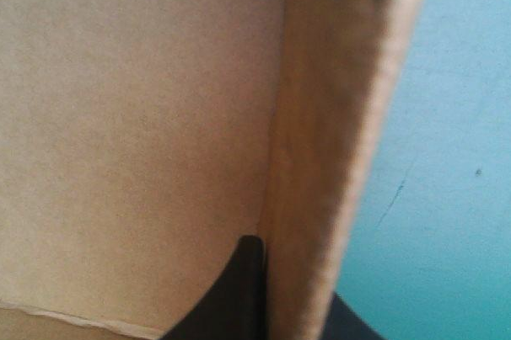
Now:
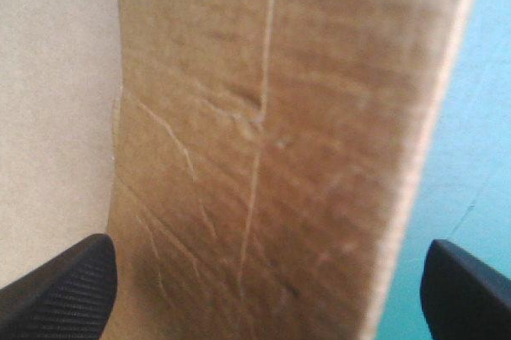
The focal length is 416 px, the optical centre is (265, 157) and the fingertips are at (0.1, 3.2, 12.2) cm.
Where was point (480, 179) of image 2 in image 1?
[407, 164]
